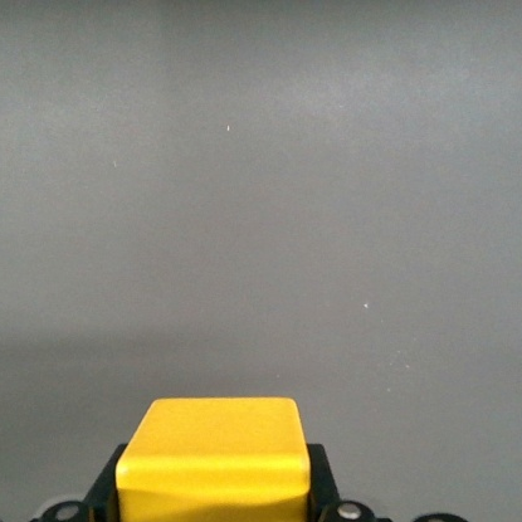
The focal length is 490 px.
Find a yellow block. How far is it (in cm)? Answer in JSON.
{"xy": [211, 471], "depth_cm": 12.0}
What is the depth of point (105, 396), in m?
0.563
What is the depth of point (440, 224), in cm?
50.5
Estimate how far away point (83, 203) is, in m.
0.511
